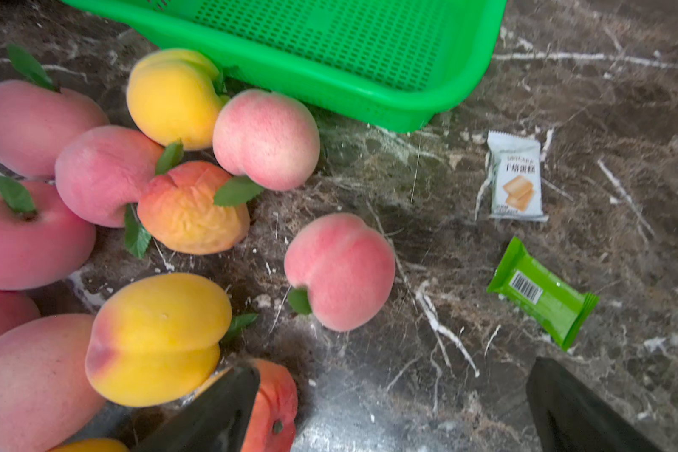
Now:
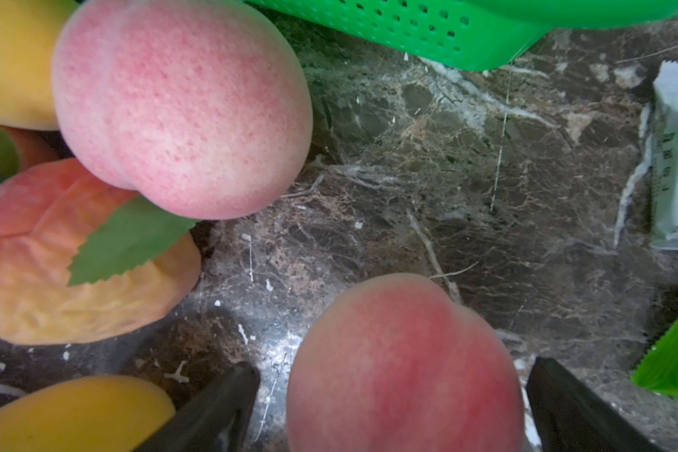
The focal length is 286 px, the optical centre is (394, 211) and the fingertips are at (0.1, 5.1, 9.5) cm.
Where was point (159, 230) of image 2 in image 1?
[245, 190]
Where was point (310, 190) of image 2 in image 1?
[314, 189]
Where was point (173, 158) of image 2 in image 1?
[267, 154]
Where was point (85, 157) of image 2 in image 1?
[224, 154]
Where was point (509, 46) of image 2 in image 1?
[417, 121]
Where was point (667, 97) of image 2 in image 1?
[492, 147]
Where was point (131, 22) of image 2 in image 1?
[258, 105]
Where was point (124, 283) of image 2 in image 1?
[223, 217]
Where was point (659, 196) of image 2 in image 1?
[493, 193]
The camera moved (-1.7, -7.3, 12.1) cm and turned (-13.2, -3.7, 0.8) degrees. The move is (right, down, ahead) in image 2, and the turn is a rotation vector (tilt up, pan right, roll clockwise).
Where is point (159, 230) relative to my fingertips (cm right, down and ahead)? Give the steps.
In image 1: (245, 190)
Lens distortion: small
Corrected for the turn = (245, 190) rotated by (13.2, 3.7, -0.8) degrees = (261, 125)
Disparity in y = 125 - 230 = -105 px
Pixels from centre = 125 - 211 = -86 px
Depth = (focal length * move down - pixels from centre * move ahead) / disparity = (286 * (-7.3) - (-86) * 12.1) / (-105) = (-2087.8 - (-1040.6)) / (-105) = -1047.2 / (-105) = 10.0 cm
Right of the camera = (x - centre x) * depth / focal length = (159 - 394) * 10.0 / 286 = -8.2 cm
Down from the camera = (y - centre y) * depth / focal length = (230 - 211) * 10.0 / 286 = 0.7 cm
Offset = (right, down, depth) - fingertips = (-8.2, 0.7, 10.0) - (0.1, 5.1, 9.5) = (-8.3, -4.4, 0.5) cm
Would closing now pinch that exact spot? no
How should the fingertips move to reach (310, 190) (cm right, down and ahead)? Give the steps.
In image 1: (314, 189)
Lens distortion: small
Corrected for the turn = (314, 189) rotated by (13.2, 3.7, -0.8) degrees = (330, 122)
Disparity in y = 122 - 190 = -68 px
Pixels from centre = 122 - 211 = -89 px
Depth = (focal length * move down - pixels from centre * move ahead) / disparity = (286 * (-7.3) - (-89) * 12.1) / (-68) = (-2087.8 - (-1076.9)) / (-68) = -1010.9 / (-68) = 14.9 cm
Right of the camera = (x - centre x) * depth / focal length = (310 - 394) * 14.9 / 286 = -4.4 cm
Down from the camera = (y - centre y) * depth / focal length = (190 - 211) * 14.9 / 286 = -1.1 cm
Offset = (right, down, depth) - fingertips = (-4.4, -1.1, 14.9) - (0.1, 5.1, 9.5) = (-4.5, -6.2, 5.4) cm
Would closing now pinch that exact spot? no
